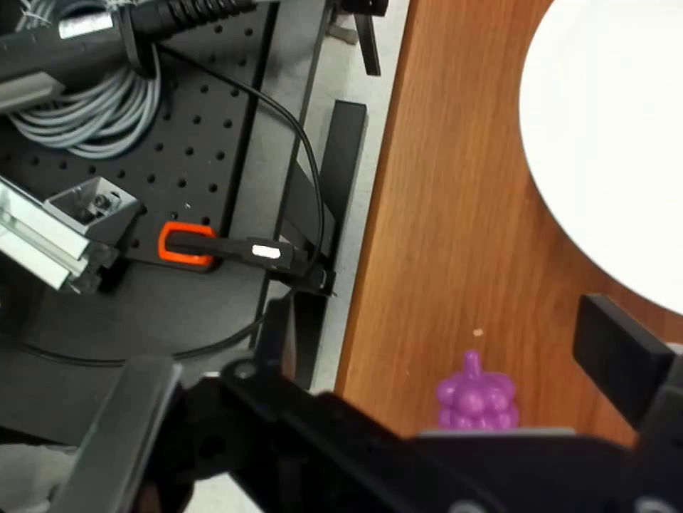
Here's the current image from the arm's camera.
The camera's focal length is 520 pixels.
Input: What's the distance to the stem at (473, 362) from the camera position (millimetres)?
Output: Around 281 mm.
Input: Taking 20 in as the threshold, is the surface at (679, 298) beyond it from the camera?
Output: No.
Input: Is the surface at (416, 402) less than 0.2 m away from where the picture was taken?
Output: No.
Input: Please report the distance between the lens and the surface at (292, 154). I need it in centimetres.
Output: Around 39.6 cm.
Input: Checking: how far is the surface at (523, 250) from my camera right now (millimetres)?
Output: Around 316 mm.
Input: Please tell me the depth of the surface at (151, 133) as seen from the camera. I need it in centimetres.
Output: Around 39.7 cm.
